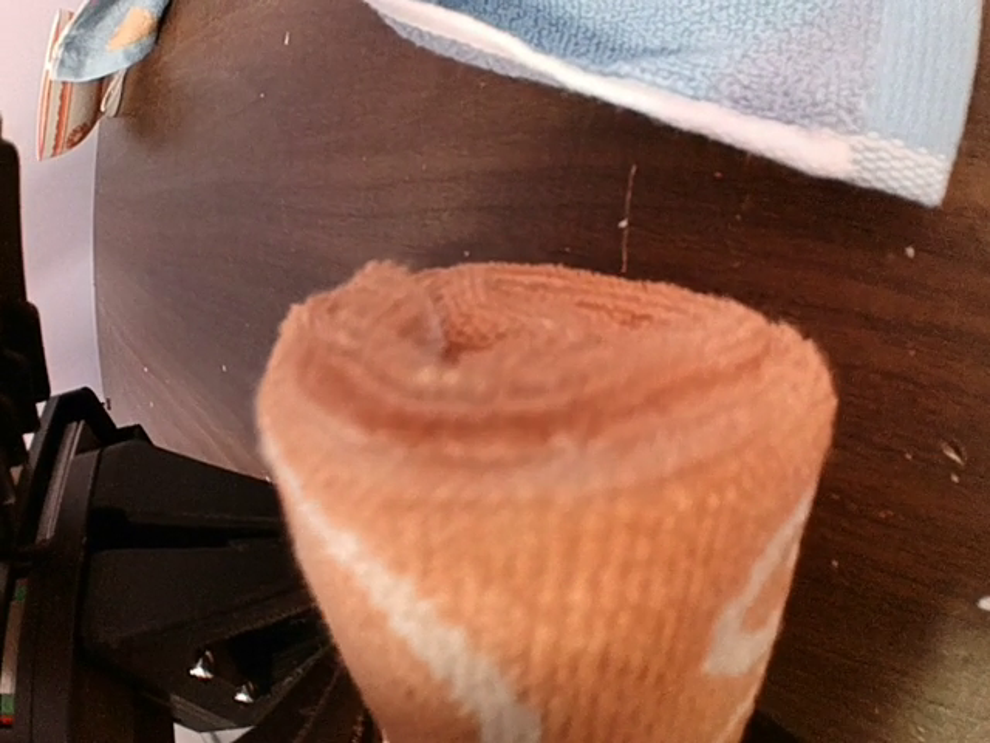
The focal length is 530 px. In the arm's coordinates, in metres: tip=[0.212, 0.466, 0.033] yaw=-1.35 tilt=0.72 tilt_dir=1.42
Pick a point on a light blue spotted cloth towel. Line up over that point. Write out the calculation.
Light blue spotted cloth towel: pixel (851, 92)
Spot straight below the gripper: (564, 606)
Error right in the image ≈ 0.052 m
Error up in the image ≈ 0.094 m
Image right, in the arm's axes = (cos(yaw), sin(yaw)) = (cos(-1.35), sin(-1.35)) = (0.219, -0.976)
Image up, in the arm's axes = (-sin(yaw), cos(yaw)) = (0.976, 0.219)
Move = error right × image right + error up × image up = 0.052 × (0.219, -0.976) + 0.094 × (0.976, 0.219) = (0.103, -0.030) m
Target = tip + move = (0.212, 0.466) + (0.103, -0.030) = (0.315, 0.436) m
Distance to move = √(0.103² + (-0.030)²) = 0.107 m
Lined up to begin with (within 0.02 m)? 0.107 ≥ 0.02, so no
